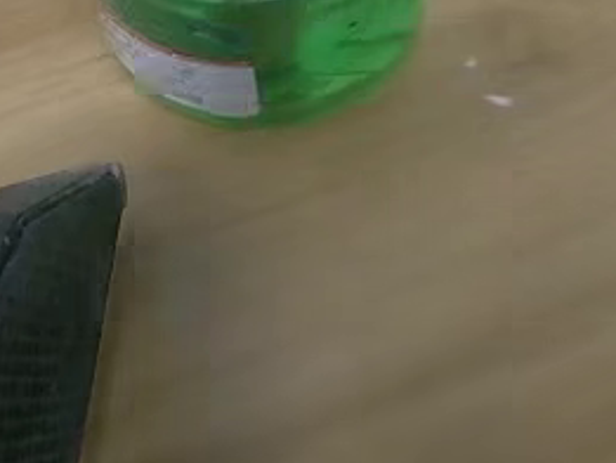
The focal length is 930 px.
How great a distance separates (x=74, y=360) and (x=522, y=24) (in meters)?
0.07

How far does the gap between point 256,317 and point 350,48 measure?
32mm

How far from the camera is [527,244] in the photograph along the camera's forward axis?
10.7cm

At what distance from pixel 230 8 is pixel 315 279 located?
0.03 metres

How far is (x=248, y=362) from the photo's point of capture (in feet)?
0.34

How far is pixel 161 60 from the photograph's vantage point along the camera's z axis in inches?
4.17

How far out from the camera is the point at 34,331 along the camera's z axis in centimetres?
7.7

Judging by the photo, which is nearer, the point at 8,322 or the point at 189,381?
the point at 8,322

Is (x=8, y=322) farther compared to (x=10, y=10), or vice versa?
(x=10, y=10)

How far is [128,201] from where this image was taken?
0.370 feet

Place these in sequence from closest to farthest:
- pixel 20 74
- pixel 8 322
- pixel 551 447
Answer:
pixel 8 322 → pixel 551 447 → pixel 20 74

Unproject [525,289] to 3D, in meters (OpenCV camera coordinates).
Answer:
(0.024, 0.006, 0.105)

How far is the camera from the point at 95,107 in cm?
11.8

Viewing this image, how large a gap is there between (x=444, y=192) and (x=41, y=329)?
51 millimetres

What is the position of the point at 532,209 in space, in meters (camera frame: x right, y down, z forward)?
(0.026, -0.003, 0.109)

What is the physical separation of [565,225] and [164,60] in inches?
1.96

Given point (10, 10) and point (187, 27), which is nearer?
point (187, 27)

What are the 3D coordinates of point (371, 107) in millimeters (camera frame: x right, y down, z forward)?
(8, -16, 117)

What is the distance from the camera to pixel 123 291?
0.354ft

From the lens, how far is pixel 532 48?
0.388 ft

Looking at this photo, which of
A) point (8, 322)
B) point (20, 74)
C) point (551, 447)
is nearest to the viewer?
point (8, 322)

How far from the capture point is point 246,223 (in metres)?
0.11

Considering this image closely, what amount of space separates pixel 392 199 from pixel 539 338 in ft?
0.08
